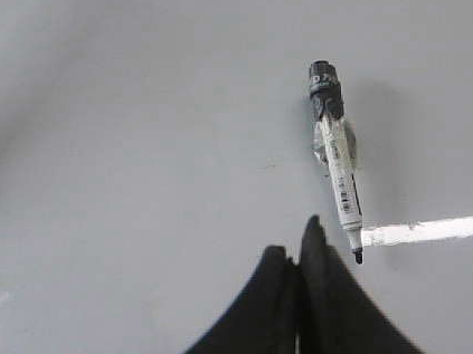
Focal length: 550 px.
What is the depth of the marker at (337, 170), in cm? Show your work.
True size ~ 12.3 cm
Endpoints: (320, 62), (350, 245)
Apparent size = sqrt((350 - 320)**2 + (245 - 62)**2) = 185 px
Depth = focal length * true size / apparent size = 550 * 12.3 / 185 = 36.6 cm
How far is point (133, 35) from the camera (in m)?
0.409
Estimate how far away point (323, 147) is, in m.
0.370
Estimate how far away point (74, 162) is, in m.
0.389
